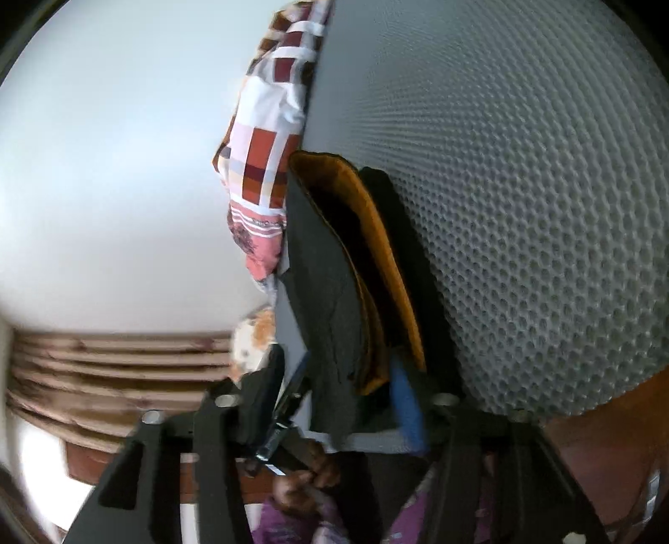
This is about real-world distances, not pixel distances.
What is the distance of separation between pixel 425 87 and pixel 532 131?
84 mm

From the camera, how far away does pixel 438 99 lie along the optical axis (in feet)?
0.376

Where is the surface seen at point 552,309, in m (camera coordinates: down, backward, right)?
(0.012, -0.067, 0.077)

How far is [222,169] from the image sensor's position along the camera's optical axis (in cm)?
55.9

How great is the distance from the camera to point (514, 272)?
0.277 feet

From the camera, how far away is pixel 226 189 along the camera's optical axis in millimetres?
680

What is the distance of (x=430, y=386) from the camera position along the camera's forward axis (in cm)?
8.3

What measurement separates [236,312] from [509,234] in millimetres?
1271

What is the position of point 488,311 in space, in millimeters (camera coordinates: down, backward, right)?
(16, -97, 67)

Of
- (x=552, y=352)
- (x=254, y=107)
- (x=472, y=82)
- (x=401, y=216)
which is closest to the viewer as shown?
(x=552, y=352)

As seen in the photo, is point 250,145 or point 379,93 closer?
point 379,93

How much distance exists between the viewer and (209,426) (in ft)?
0.201

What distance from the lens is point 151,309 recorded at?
1032 mm

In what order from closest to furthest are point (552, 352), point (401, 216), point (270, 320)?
point (552, 352) → point (401, 216) → point (270, 320)

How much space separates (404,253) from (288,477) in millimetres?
299

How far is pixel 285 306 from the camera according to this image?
0.693 meters

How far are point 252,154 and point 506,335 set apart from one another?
1.640ft

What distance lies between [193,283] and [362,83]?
1.007 meters

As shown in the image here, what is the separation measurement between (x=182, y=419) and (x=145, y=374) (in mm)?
1440

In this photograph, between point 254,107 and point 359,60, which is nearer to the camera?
point 359,60

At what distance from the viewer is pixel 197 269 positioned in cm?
91.0

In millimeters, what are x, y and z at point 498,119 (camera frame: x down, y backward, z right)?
(-66, -80, 69)

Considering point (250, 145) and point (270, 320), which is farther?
point (270, 320)
